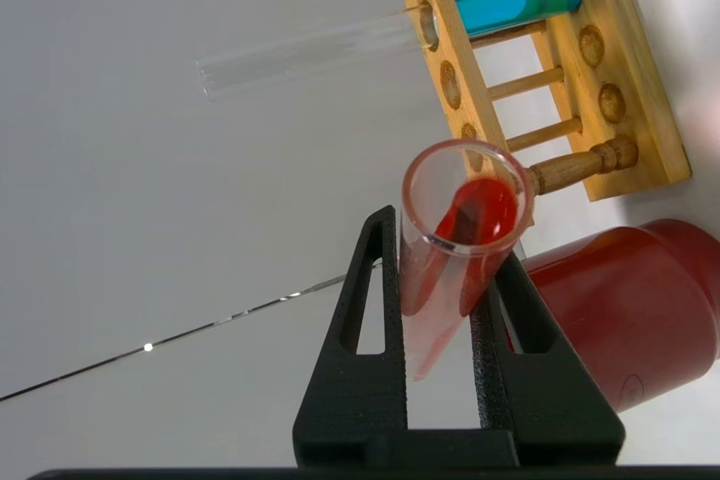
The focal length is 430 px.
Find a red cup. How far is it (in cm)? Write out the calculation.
Pixel: (638, 307)
Edge pixels: (609, 229), (699, 377)
Size in pixels = √((699 - 609)² + (377 - 229)²) = 173 px
Real size ≈ 7.4 cm
Distance = focal length · real size / size in pixels = 430 · 7.4 / 173 = 18.4 cm
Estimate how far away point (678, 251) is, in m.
0.187
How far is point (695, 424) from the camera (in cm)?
25.4
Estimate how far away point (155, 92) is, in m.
0.374
